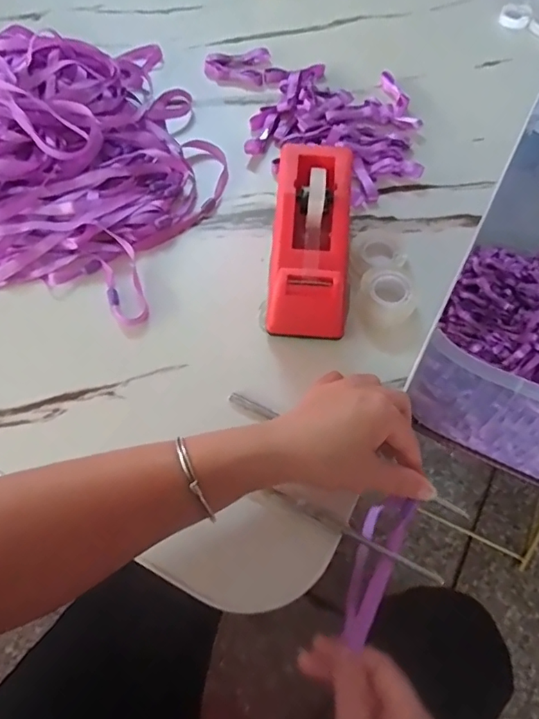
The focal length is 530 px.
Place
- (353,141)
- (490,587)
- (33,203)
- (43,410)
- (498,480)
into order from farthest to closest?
(498,480) > (490,587) > (353,141) > (33,203) > (43,410)

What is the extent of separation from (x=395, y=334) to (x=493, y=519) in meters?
0.822

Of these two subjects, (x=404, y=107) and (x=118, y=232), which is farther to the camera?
(x=404, y=107)

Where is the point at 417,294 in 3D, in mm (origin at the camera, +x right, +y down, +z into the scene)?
(123, -54, 439)

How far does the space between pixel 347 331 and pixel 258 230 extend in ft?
0.432

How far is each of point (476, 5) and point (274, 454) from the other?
26.09 inches

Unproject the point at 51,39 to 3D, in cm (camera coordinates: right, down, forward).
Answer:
(-21.3, -31.3, 51.7)

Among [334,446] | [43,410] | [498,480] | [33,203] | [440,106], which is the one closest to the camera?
[334,446]

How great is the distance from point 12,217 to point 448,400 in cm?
62.3

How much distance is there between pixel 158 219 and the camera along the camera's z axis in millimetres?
463

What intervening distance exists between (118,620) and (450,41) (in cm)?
72.0

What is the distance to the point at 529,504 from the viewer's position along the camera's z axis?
3.614ft

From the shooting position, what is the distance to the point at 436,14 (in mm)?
651

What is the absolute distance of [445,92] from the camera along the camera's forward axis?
58.1 cm

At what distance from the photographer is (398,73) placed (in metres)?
0.590

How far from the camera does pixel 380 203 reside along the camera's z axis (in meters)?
0.497

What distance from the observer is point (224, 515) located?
0.347m

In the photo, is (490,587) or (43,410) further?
(490,587)

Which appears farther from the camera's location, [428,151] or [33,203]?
[428,151]

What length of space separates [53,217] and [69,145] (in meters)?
0.095

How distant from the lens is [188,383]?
15.90 inches

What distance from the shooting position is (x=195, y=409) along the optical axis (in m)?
0.392

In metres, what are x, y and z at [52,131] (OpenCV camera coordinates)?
(-0.204, -0.215, 0.499)
